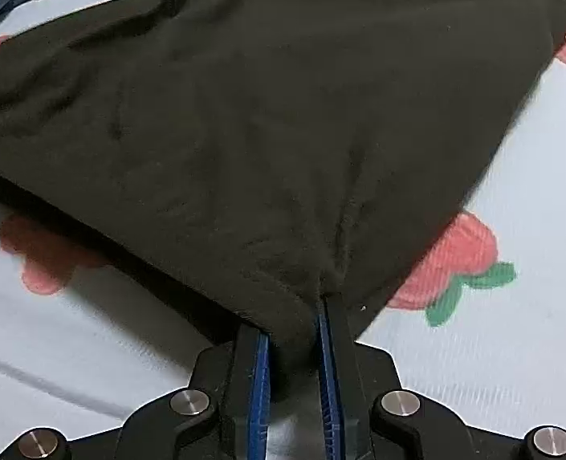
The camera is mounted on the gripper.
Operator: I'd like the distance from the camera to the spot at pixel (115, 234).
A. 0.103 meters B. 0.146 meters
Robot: B.
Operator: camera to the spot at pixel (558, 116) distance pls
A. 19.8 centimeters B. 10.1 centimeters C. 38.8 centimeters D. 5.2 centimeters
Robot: A.
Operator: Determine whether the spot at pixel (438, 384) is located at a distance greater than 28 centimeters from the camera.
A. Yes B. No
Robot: B.
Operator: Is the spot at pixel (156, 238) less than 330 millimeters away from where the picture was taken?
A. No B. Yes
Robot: B.
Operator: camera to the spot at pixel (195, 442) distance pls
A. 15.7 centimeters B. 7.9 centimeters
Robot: B.
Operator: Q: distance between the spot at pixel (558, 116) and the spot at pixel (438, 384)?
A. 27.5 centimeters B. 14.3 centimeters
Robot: B.
